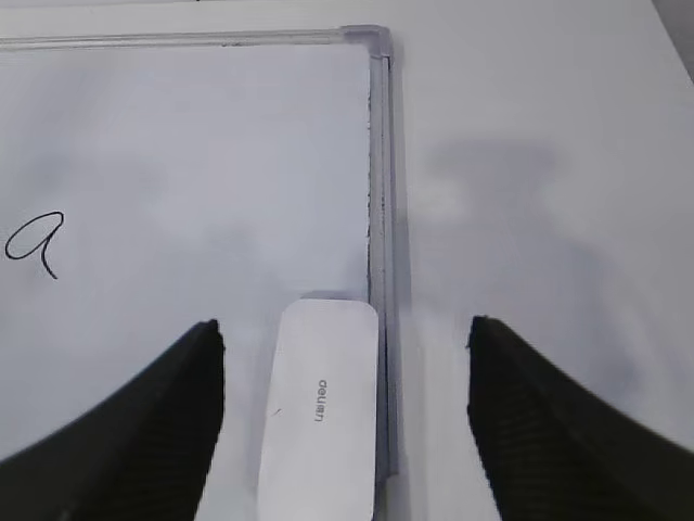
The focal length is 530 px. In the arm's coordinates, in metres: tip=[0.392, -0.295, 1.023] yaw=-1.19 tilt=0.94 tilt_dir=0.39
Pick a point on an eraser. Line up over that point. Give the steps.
Eraser: at (321, 407)
Spot straight below the gripper: (345, 461)
Error right in the image ≈ -0.013 m
Error up in the image ≈ 0.029 m
Image right, in the arm's axes = (cos(yaw), sin(yaw)) = (cos(-1.19), sin(-1.19)) = (0.372, -0.928)
Image up, in the arm's axes = (-sin(yaw), cos(yaw)) = (0.928, 0.372)
Move = error right * image right + error up * image up = -0.013 * (0.372, -0.928) + 0.029 * (0.928, 0.372) = (0.022, 0.023) m
New position = tip + move = (0.392, -0.295) + (0.022, 0.023) = (0.414, -0.272) m
Length of the move = sqrt(0.022^2 + 0.023^2) = 0.032 m
Lined up already (within 0.02 m)? 0.032 >= 0.02, so no
